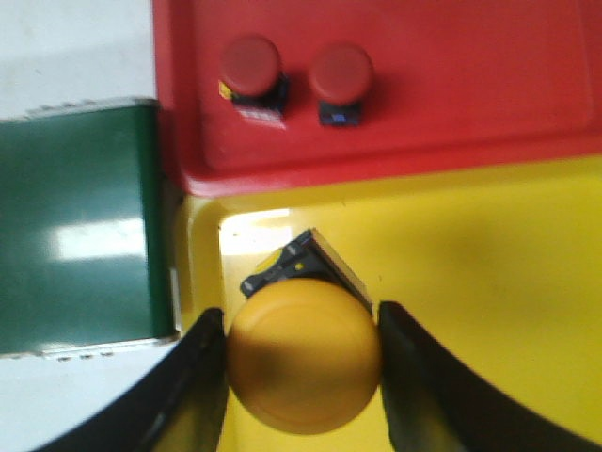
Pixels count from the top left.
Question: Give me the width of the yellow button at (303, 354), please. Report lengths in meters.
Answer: Just about 0.029 meters.

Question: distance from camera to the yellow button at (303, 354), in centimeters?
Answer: 10.0 centimeters from the camera.

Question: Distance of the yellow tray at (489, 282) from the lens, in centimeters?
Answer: Approximately 33.0 centimeters.

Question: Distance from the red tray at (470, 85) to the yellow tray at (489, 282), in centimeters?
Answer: That's roughly 14.2 centimeters.

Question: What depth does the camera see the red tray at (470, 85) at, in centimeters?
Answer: The camera is 33.8 centimeters from the red tray at (470, 85).

